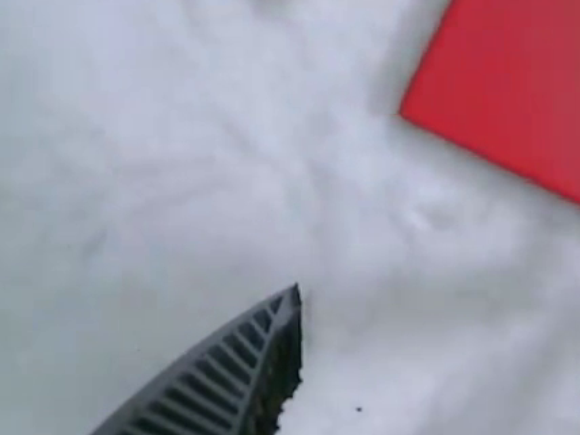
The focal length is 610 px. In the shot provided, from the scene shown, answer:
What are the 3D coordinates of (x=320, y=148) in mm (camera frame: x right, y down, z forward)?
(6, -15, 129)

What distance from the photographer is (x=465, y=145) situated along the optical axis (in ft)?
0.38

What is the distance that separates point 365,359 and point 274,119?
5.8 centimetres

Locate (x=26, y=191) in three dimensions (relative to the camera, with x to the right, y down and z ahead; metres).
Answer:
(-0.057, -0.006, 0.139)

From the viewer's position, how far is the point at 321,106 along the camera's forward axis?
5.01 inches

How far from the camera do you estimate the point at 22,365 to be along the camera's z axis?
150mm

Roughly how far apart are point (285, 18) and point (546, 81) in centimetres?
5.3

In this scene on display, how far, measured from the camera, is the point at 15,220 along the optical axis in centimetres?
14.1

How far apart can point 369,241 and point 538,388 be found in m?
0.05

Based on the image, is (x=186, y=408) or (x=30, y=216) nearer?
(x=186, y=408)

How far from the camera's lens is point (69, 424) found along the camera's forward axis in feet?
0.50

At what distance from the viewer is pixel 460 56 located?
113 mm

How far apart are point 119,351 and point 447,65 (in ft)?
0.32

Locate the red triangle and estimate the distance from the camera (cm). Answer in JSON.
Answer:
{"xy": [554, 64], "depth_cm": 11.2}

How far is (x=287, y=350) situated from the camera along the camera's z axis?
0.11 metres

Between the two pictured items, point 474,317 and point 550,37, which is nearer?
point 550,37

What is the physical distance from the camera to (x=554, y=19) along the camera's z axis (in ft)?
0.36
